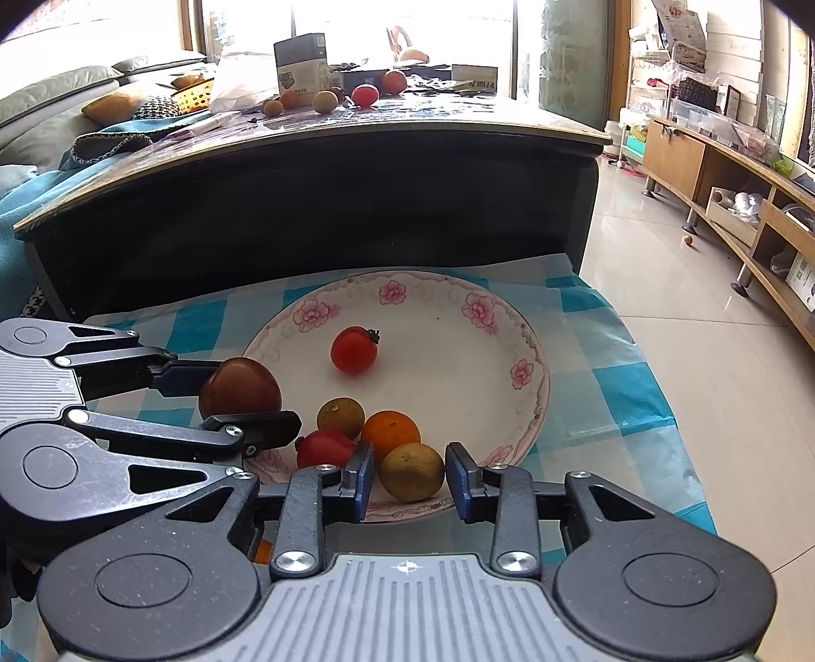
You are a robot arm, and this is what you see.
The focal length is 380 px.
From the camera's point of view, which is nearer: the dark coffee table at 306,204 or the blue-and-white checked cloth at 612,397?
blue-and-white checked cloth
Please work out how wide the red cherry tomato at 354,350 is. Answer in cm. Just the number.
2.9
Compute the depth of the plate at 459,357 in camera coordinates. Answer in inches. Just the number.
9.4
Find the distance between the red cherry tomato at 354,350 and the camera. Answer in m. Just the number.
0.227
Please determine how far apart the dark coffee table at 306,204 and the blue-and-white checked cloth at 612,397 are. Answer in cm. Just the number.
26.2
